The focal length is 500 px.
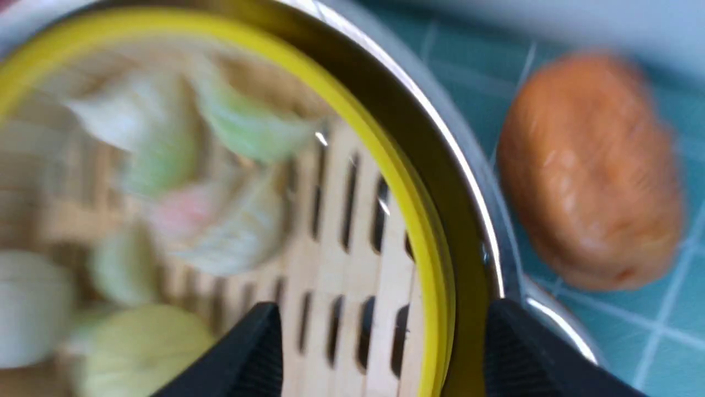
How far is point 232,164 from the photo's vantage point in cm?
23.3

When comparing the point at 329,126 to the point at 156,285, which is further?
the point at 156,285

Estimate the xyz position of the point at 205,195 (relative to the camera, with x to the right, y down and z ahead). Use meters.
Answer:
(-0.073, -0.006, 0.231)

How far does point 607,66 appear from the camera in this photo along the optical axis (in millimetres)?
166

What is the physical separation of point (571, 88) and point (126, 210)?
210mm

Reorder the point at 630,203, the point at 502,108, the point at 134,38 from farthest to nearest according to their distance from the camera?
the point at 502,108
the point at 134,38
the point at 630,203

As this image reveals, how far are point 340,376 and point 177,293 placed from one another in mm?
92

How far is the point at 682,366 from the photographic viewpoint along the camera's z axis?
21.3 cm

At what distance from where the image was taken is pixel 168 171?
232 millimetres

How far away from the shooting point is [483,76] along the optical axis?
23.1cm

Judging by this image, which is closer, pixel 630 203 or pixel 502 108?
pixel 630 203

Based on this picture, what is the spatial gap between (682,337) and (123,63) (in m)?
0.266

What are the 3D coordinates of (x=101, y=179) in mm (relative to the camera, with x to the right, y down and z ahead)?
(-132, -14, 253)

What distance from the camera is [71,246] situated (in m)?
0.258

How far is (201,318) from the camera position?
0.243 meters

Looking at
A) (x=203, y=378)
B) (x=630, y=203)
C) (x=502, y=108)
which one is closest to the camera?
(x=203, y=378)

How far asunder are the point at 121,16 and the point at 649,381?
10.30 inches

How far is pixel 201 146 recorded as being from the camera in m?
0.235

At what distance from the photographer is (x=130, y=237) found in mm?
248

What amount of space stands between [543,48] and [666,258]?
0.344 feet

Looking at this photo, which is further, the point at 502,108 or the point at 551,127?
the point at 502,108

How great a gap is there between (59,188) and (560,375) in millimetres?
259

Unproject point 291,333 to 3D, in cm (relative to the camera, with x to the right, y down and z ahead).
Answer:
(-3.2, 5.6, 22.4)
